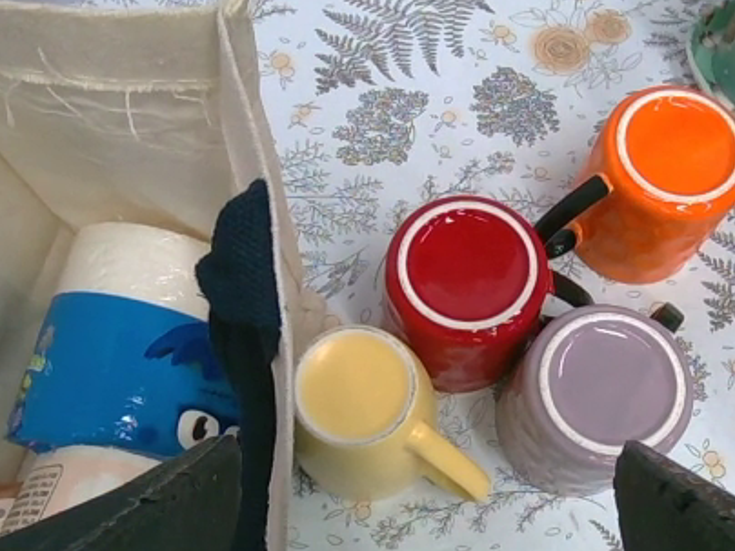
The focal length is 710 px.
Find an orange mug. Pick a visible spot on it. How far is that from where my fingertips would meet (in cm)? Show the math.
Where the fingertips would meet: pixel (422, 457), depth ≈ 14.9 cm
Orange mug: pixel (670, 168), depth ≈ 37.3 cm
Ahead = object depth − fingertip depth = 37.3 − 14.9 = 22.4 cm
Right of the fingertips ≈ 12.8 cm
Down from the fingertips ≈ -12.3 cm
Straight-line distance = √(ahead² + right² + down²) = √(22.4² + 12.8² + (-12.3)²) = 28.6 cm
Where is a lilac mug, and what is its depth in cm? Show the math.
Pixel: (601, 380)
Opposite edges: (592, 306), (596, 491)
Size in the image = √((596 − 592)² + (491 − 306)²) = 185 px
Real size ≈ 9.4 cm
Distance from the camera = focal length × real size / size in the image = 710 × 9.4 / 185 = 36.1 cm
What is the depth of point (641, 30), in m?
0.502
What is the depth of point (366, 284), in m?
0.438
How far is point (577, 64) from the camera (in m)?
0.492
